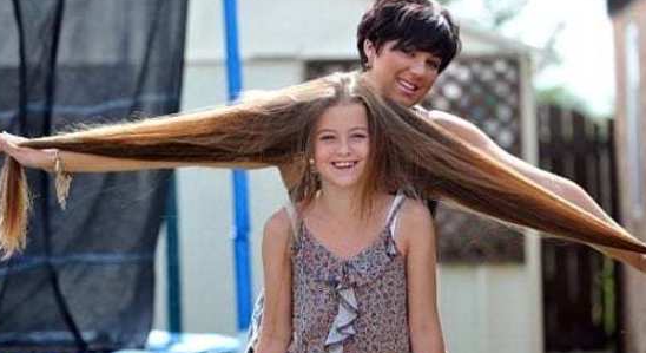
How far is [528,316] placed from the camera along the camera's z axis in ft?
56.9

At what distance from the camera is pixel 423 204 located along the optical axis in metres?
6.82

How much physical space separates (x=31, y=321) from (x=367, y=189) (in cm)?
421

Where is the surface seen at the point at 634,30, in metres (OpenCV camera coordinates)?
(2.20, -1.03, 22.11)

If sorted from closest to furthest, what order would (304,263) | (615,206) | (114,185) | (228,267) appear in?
(304,263) → (114,185) → (228,267) → (615,206)

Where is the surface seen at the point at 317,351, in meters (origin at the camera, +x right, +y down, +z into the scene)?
(-0.01, 0.37, 6.61)

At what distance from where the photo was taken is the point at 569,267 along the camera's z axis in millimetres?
23640

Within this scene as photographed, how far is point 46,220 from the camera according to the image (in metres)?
10.7

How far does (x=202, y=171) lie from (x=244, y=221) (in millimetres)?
5036

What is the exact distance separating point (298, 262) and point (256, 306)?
63 cm

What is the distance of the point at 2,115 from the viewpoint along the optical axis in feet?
34.9

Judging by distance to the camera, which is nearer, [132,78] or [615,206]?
[132,78]

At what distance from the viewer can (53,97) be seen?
10697 mm

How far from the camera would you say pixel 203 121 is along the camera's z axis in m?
6.96

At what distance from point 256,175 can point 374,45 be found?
26.5 ft

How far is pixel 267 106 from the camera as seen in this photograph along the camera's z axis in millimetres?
6925

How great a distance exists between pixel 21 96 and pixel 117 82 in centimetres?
38

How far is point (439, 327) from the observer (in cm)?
670

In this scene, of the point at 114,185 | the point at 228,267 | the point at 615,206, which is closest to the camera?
the point at 114,185

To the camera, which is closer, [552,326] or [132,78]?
[132,78]

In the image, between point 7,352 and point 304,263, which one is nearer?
point 304,263

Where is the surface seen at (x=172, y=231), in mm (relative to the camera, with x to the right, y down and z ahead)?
(-643, 237, 13403)

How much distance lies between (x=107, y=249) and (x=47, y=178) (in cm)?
43
